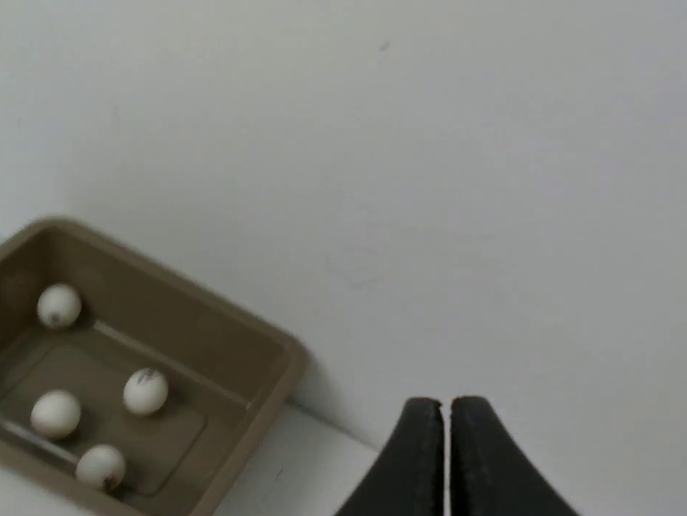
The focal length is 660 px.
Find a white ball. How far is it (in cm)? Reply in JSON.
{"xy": [54, 414], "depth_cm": 53.8}
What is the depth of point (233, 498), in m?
0.60
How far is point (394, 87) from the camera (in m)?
0.42
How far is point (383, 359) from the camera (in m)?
0.57
